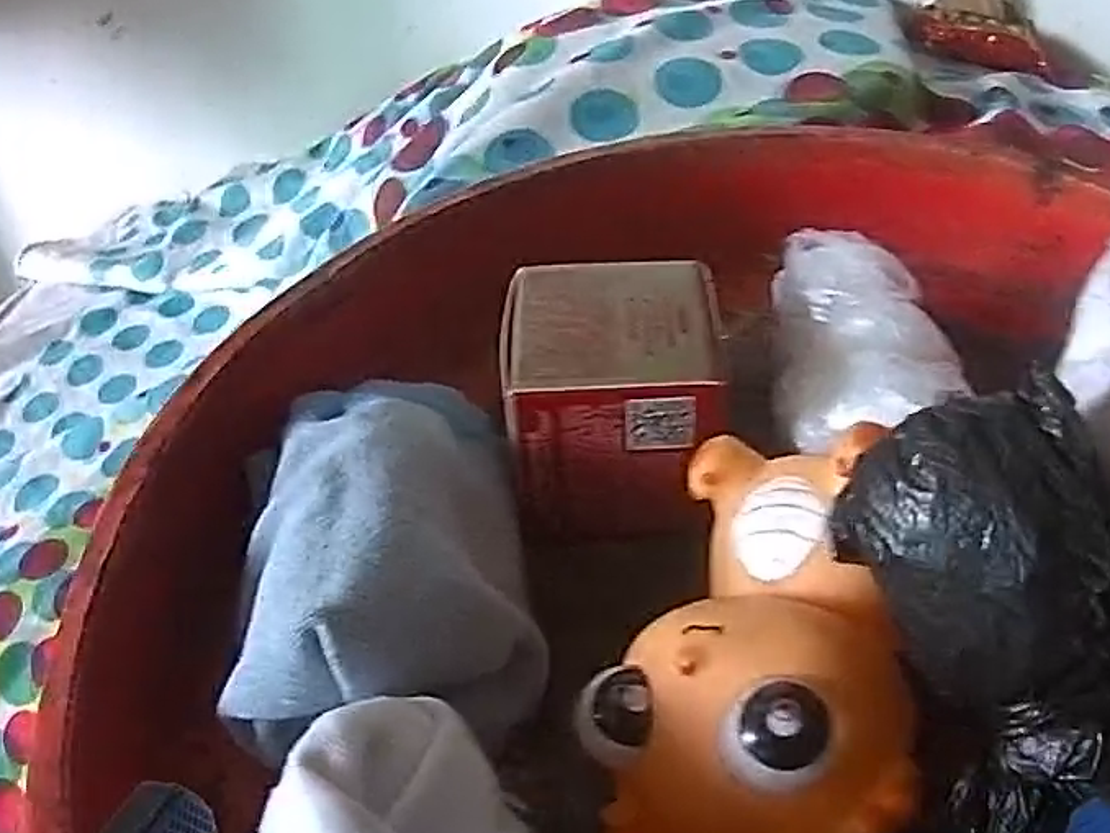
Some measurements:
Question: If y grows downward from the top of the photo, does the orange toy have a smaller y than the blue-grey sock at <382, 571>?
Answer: No.

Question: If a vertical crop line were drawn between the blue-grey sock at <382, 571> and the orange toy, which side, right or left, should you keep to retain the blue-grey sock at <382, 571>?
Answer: Left.

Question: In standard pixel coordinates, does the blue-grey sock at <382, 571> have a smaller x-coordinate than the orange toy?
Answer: Yes.

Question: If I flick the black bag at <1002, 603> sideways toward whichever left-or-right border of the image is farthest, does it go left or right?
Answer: Left.

